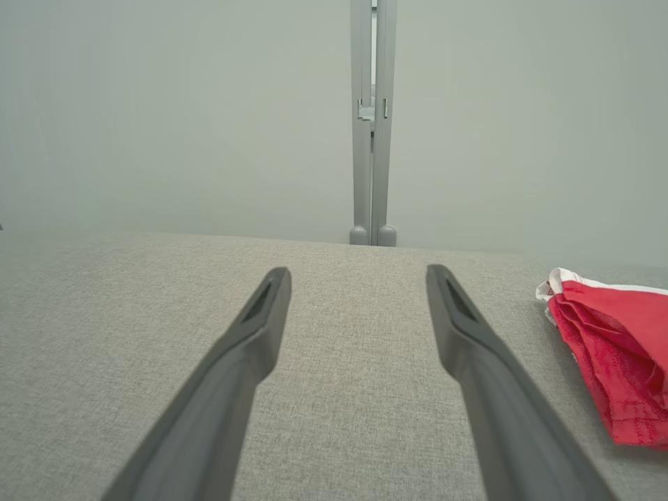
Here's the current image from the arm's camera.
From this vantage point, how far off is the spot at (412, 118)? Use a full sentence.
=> The spot at (412, 118) appears at a camera distance of 609 millimetres.
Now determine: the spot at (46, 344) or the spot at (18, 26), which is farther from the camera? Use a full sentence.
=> Depth comparison of the spot at (46, 344) and the spot at (18, 26): the farther is the spot at (18, 26).
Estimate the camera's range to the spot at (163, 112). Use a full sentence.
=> The distance between the lens and the spot at (163, 112) is 661 millimetres.
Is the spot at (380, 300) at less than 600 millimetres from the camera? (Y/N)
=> Y
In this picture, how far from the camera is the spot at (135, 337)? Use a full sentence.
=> The spot at (135, 337) appears at a camera distance of 264 millimetres.
